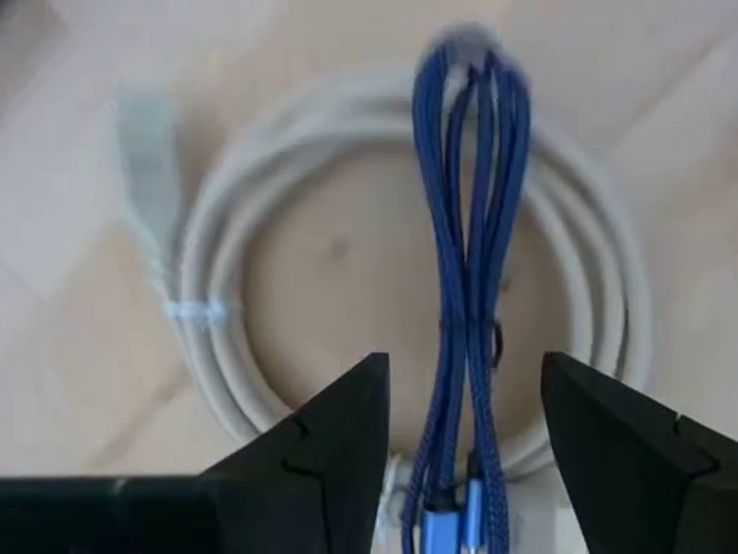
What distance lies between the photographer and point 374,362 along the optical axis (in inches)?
3.96

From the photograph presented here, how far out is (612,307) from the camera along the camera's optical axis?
0.14 m

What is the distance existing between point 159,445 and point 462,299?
4.54 inches

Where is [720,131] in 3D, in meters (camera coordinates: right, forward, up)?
(0.094, 0.123, 0.039)

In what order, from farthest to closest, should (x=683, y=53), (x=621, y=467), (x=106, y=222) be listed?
(x=106, y=222)
(x=683, y=53)
(x=621, y=467)

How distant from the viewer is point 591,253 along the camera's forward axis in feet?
0.45

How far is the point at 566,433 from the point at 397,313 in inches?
2.73

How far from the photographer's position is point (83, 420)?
17.6cm

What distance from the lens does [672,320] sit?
0.13m

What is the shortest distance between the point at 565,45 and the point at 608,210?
45 mm

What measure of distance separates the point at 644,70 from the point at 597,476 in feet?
0.35

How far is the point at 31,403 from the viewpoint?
0.18 meters

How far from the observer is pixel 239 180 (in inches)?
5.90

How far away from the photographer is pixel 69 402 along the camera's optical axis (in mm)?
176

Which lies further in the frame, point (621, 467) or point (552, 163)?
point (552, 163)

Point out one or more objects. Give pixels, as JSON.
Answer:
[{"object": "bundled blue cable", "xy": [471, 277]}, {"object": "coiled beige cable", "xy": [231, 293]}]

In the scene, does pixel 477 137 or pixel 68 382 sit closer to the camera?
pixel 477 137

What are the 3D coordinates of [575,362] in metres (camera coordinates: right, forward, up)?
(0.042, 0.096, -0.017)
